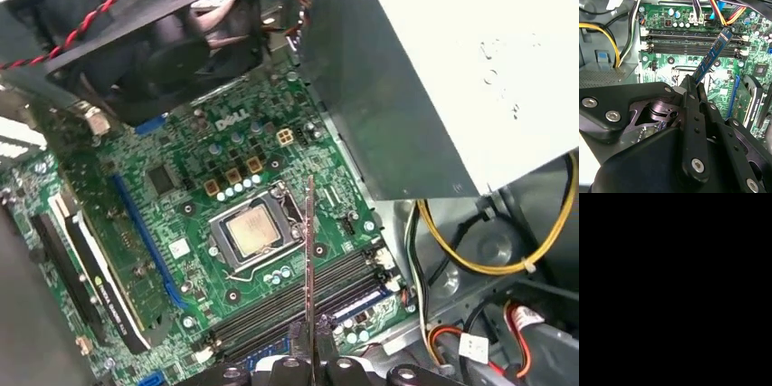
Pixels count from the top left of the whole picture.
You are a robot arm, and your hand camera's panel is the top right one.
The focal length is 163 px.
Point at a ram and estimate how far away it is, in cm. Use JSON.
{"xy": [714, 57], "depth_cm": 15.0}
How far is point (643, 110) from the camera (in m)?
0.111
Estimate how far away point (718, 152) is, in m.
0.089
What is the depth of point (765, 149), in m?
0.106
